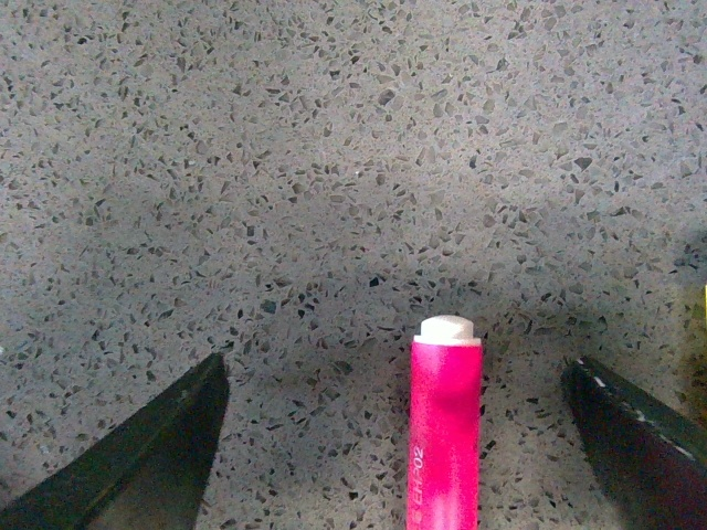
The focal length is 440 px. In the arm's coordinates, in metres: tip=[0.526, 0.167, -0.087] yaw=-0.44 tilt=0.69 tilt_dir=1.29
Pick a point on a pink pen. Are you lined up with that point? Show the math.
Pink pen: pixel (443, 466)
Spot straight below the gripper: (388, 368)
Offset right in the picture ≈ 0.012 m
Offset up in the picture ≈ -0.018 m
Picture right, in the arm's axes = (cos(yaw), sin(yaw)) = (cos(-0.44), sin(-0.44)) = (0.905, -0.426)
Picture up, in the arm's axes = (-sin(yaw), cos(yaw)) = (0.426, 0.905)
Move = offset right * picture right + offset up * picture up = 0.012 * (0.905, -0.426) + (-0.018) * (0.426, 0.905) = (0.003, -0.021) m
New position = tip + move = (0.526, 0.167) + (0.003, -0.021) = (0.529, 0.146) m
Distance to move = sqrt(0.003^2 + (-0.021)^2) = 0.021 m
Lined up (within 0.02 m)? 0.021 >= 0.02, so no
